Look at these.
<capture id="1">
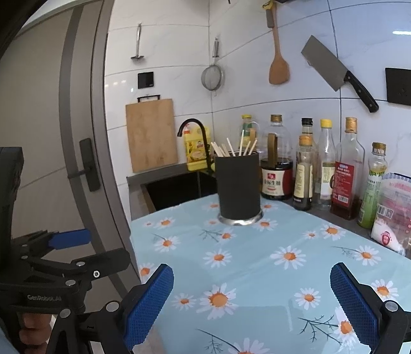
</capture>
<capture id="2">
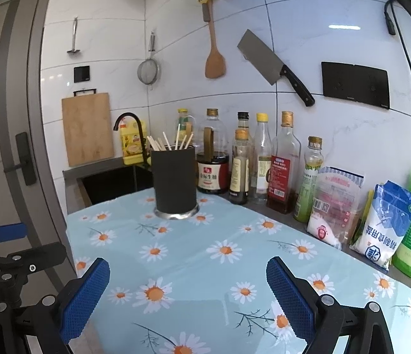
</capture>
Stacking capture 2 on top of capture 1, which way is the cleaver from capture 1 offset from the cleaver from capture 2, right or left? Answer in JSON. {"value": "right"}
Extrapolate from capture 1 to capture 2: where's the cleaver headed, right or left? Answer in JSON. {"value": "left"}
